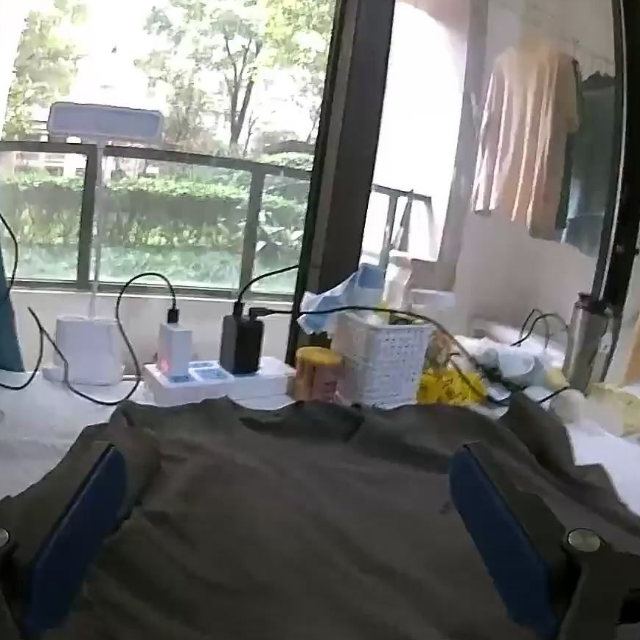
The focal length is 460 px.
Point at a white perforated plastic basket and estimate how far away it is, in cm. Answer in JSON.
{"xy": [382, 354], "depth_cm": 52.3}
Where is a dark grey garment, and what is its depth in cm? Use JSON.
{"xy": [292, 610], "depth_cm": 23.3}
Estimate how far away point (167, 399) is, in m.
0.484
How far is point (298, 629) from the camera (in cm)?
21.9
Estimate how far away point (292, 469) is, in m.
0.395
